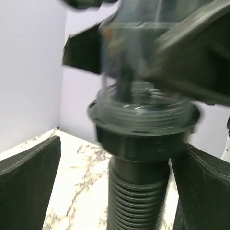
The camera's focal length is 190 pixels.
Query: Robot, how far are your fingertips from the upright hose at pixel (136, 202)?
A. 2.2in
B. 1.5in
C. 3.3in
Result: A
